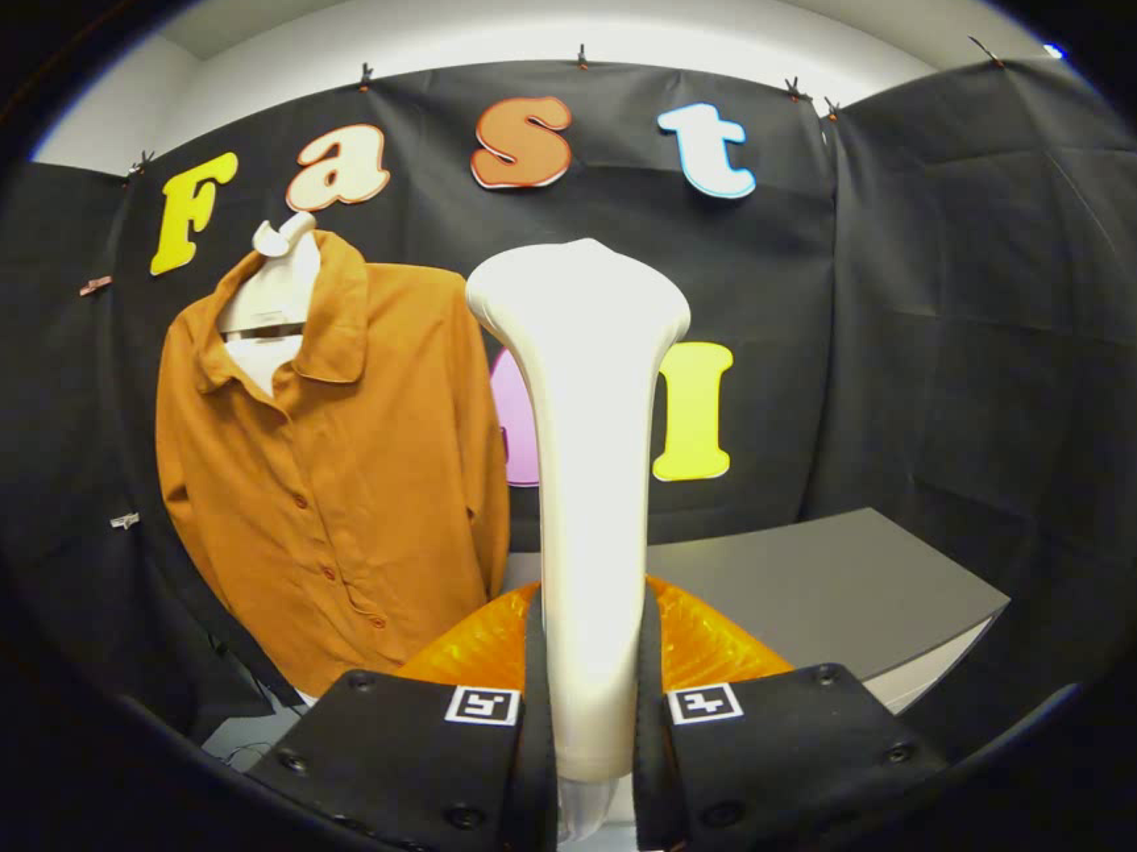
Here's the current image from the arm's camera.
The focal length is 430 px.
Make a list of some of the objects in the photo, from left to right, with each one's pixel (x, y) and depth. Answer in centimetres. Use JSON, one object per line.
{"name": "white clothes hanger", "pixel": [278, 295], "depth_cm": 33.3}
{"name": "yellow letter", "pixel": [343, 165], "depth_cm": 64.0}
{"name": "orange button-up shirt", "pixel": [349, 515], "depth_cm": 34.7}
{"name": "purple letter", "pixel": [513, 403], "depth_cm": 78.6}
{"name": "yellow letter", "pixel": [692, 372], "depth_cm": 82.6}

